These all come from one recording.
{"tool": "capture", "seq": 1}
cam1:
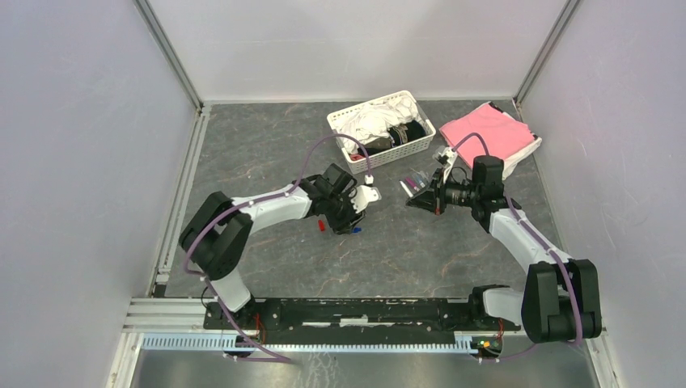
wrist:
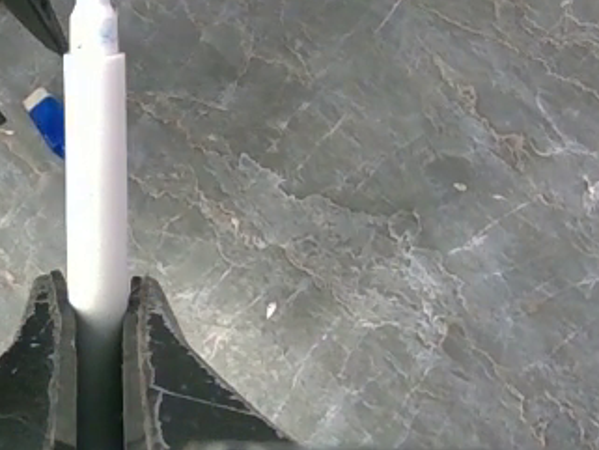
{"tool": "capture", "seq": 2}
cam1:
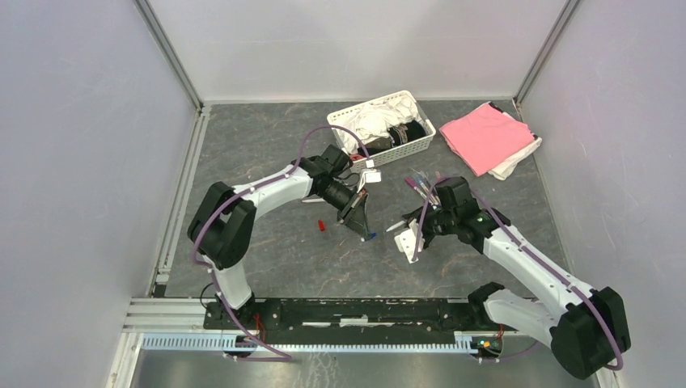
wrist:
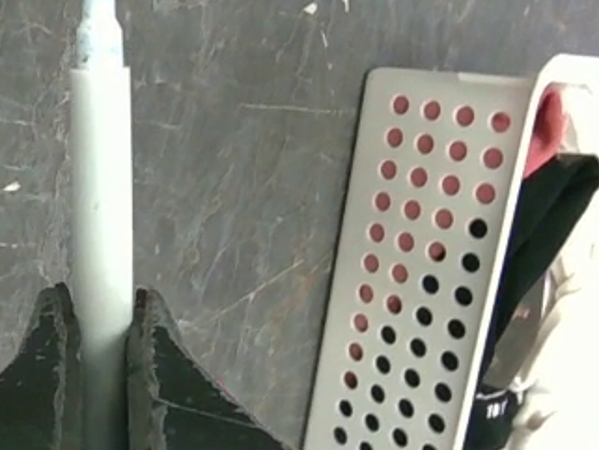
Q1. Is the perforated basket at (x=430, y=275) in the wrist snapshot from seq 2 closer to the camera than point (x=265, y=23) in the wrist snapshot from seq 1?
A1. no

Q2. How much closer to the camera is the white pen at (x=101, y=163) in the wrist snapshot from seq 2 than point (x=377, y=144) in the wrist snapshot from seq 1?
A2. 0.180 metres

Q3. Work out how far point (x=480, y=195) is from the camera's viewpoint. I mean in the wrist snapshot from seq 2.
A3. about 0.355 metres

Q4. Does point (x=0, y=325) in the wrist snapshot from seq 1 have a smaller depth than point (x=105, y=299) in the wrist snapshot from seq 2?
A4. no

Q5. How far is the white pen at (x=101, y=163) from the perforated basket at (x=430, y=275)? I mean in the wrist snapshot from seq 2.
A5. about 0.275 metres

